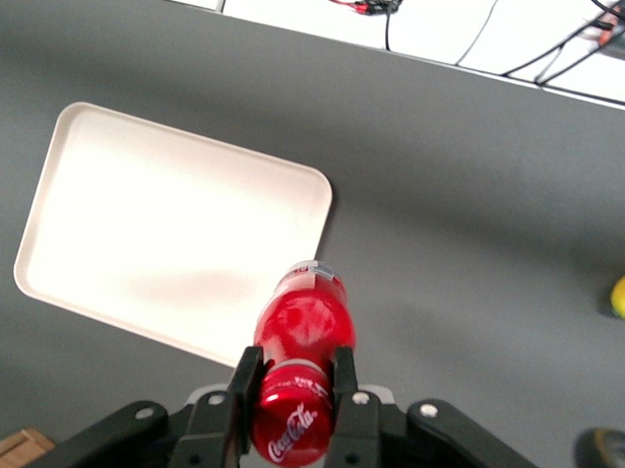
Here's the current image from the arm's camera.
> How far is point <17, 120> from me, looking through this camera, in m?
0.533
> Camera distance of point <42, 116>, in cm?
52.9
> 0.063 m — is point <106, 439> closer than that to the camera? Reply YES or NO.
NO
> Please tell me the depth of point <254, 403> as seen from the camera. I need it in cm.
12.7
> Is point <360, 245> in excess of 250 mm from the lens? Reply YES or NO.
YES
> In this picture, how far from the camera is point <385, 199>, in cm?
48.8
